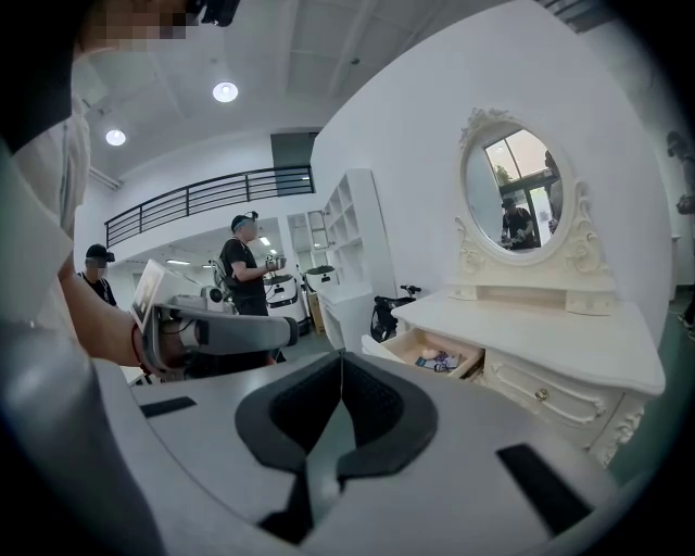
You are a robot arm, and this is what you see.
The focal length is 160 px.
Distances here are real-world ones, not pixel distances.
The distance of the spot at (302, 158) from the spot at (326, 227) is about 2839 millimetres.
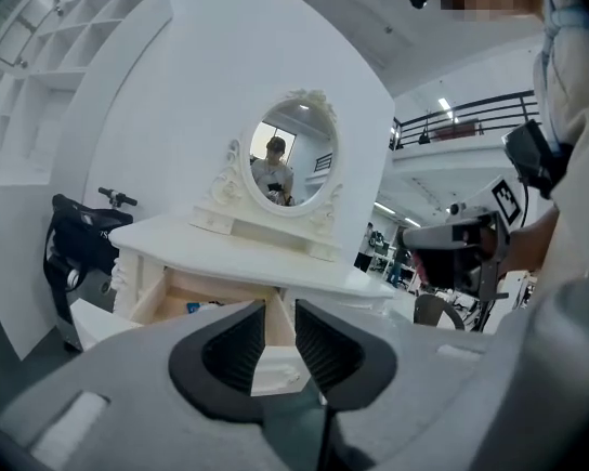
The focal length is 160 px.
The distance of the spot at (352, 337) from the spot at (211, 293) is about 471 millimetres.
